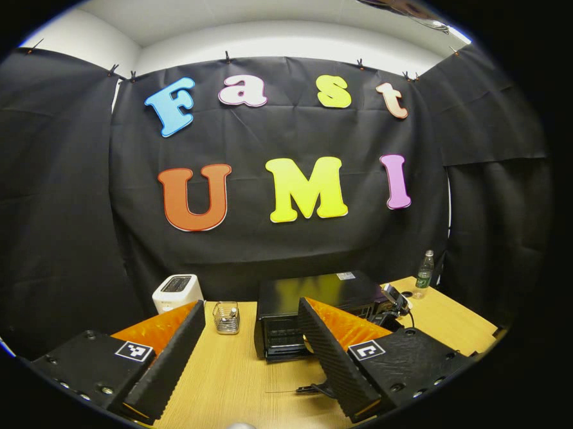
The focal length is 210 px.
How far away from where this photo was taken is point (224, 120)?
2.329ft

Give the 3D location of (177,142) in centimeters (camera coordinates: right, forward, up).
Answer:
(-42.4, 68.4, 32.9)

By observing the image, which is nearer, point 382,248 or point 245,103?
point 245,103

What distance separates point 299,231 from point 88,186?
82.2 cm

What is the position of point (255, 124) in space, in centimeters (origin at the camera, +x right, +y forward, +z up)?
(-11.1, 73.4, 40.7)

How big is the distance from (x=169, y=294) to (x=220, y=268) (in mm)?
273

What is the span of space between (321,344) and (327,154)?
31.50 inches

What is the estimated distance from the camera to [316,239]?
2.579 feet

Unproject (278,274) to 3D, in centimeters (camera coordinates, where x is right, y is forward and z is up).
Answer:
(-2.5, 76.4, -26.4)

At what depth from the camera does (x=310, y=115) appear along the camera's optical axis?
76.9 cm

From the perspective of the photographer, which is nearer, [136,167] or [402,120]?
[136,167]

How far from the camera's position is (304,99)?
0.764 m

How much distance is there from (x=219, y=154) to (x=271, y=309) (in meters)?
0.630

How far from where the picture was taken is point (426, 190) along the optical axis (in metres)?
0.836

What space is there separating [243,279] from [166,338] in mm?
712

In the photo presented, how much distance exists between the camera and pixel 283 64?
2.409ft

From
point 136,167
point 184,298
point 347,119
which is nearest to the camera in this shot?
point 184,298

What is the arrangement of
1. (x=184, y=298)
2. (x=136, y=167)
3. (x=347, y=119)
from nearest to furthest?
(x=184, y=298), (x=136, y=167), (x=347, y=119)

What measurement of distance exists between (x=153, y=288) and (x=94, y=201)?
0.488 meters

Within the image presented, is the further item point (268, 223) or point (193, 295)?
point (268, 223)

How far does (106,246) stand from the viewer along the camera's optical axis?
1.740ft

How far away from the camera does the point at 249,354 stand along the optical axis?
414mm

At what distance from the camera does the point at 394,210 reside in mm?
849
